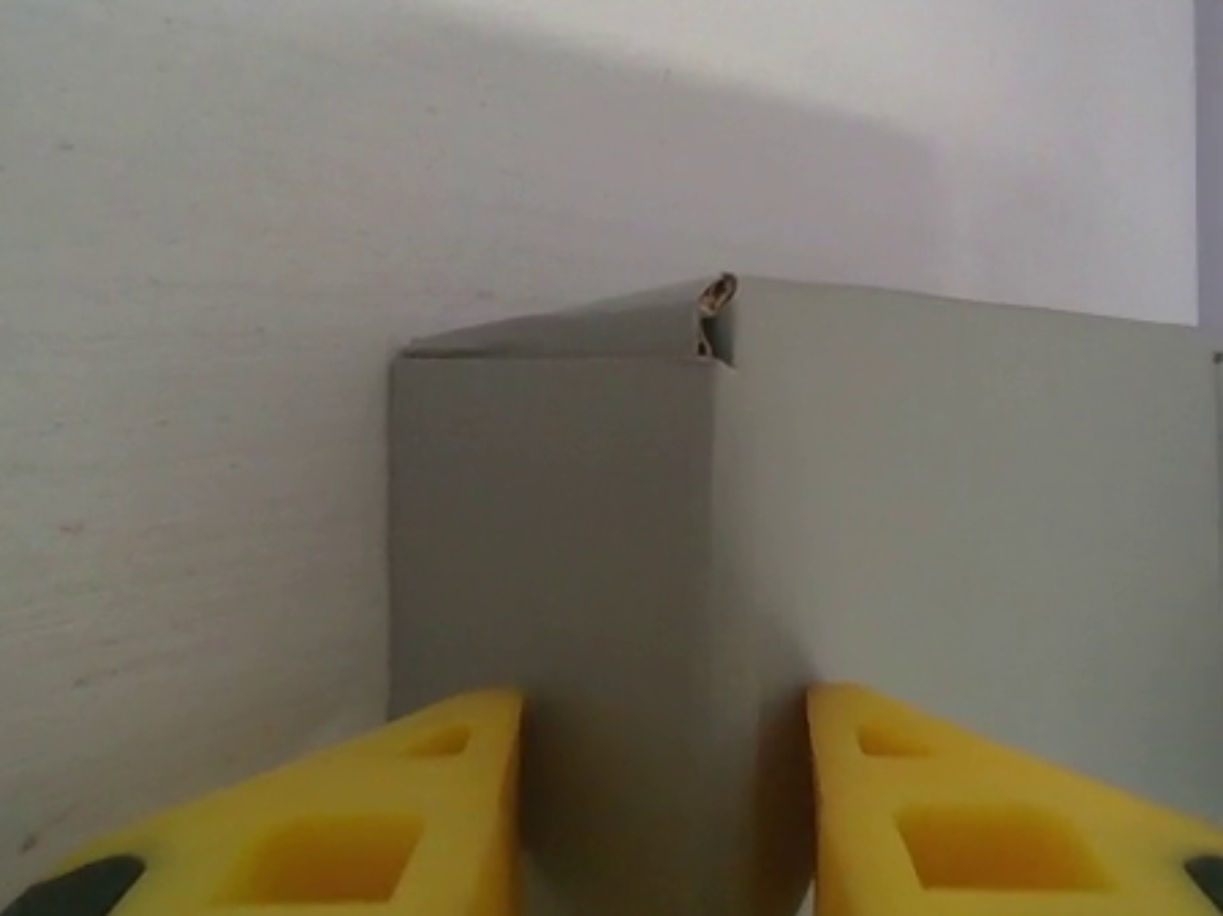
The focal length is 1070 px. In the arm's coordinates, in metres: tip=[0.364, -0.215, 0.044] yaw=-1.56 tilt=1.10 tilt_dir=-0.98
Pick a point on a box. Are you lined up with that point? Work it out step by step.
Box: pixel (952, 520)
Spot straight below the gripper: (403, 702)
Error right in the image ~ 0.018 m
Error up in the image ~ 0.020 m
Image right, in the arm's axes = (cos(yaw), sin(yaw)) = (cos(-1.56), sin(-1.56)) = (0.011, -1.000)
Image up, in the arm's axes = (-sin(yaw), cos(yaw)) = (1.000, 0.011)
Move = error right * image right + error up * image up = 0.018 * (0.011, -1.000) + 0.020 * (1.000, 0.011) = (0.020, -0.018) m
New position = tip + move = (0.364, -0.215) + (0.020, -0.018) = (0.384, -0.233) m
Length of the move = sqrt(0.020**2 + (-0.018)**2) = 0.027 m
Lined up (within 0.02 m)? 0.027 >= 0.02, so no
